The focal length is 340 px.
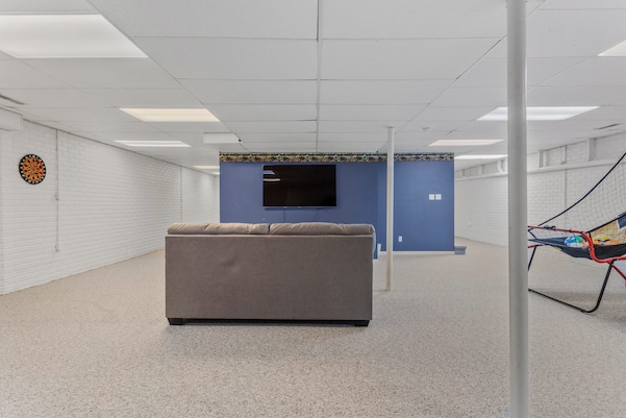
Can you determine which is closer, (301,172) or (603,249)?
(603,249)

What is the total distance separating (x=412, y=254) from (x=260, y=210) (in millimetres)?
3445

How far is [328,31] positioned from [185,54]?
110cm

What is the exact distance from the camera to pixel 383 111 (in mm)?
4073

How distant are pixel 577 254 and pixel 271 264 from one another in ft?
10.9

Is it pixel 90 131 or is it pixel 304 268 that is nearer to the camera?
pixel 304 268

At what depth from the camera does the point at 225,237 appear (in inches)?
122

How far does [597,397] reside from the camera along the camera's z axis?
75.3 inches

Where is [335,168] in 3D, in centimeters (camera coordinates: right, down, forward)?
(51, -89, 747)

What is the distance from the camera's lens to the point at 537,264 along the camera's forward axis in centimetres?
610

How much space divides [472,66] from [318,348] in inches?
101

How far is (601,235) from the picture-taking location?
4096mm

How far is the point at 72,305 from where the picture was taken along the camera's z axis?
3720mm

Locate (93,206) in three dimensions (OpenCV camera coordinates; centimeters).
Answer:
(-377, -3, 596)

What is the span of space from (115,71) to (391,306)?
11.2ft

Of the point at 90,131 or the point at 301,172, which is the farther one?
the point at 301,172

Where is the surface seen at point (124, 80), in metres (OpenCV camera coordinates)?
(-1.71, -1.16, 3.14)

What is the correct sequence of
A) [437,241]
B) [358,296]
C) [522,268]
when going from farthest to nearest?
1. [437,241]
2. [358,296]
3. [522,268]

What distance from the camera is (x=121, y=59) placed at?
2.70m

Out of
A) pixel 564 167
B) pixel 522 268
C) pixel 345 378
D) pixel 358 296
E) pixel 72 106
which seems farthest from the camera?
pixel 564 167

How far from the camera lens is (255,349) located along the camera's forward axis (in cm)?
260

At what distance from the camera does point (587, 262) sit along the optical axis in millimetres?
5991

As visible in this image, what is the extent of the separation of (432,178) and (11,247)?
728cm
